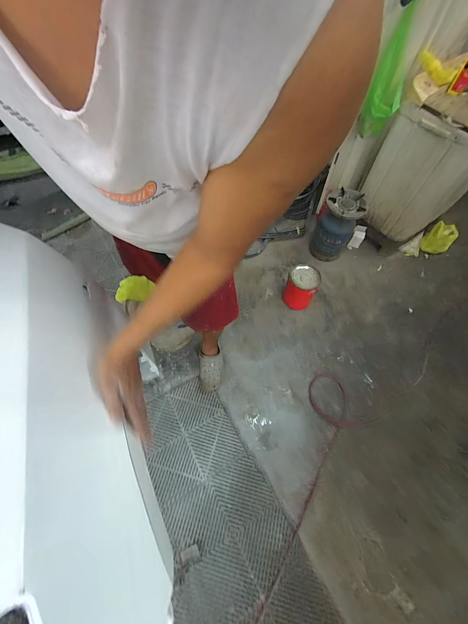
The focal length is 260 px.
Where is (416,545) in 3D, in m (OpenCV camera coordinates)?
(0.698, 0.896, 1.001)

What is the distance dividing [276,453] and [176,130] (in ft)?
4.035

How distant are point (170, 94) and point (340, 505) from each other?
1.380 m

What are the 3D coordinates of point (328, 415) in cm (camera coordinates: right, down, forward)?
(43.9, 47.8, 120.9)

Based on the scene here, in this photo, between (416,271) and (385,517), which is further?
(416,271)

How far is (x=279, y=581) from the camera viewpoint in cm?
93.3

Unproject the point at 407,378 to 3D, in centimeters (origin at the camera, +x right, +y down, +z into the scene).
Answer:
(85.9, 32.9, 129.6)

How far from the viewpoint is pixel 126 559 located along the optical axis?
0.321 metres

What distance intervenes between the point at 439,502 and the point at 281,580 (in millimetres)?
720

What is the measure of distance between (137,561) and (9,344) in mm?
332

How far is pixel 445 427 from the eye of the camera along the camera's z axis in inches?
47.52

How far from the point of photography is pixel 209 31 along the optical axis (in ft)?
0.497

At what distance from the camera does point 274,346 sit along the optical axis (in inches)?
54.41

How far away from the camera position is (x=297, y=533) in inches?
39.68

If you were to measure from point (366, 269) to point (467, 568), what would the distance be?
54.89 inches

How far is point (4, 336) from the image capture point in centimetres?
36.8

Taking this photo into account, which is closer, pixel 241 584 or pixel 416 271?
pixel 241 584

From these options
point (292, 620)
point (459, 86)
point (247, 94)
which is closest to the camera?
point (247, 94)

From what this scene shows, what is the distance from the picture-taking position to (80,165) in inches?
9.62

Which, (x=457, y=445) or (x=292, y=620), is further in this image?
(x=457, y=445)

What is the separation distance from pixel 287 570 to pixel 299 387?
0.670 metres

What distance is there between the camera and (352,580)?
955 millimetres

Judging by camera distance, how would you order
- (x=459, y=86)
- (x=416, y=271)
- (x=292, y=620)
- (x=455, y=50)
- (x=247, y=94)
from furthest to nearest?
(x=416, y=271), (x=455, y=50), (x=459, y=86), (x=292, y=620), (x=247, y=94)
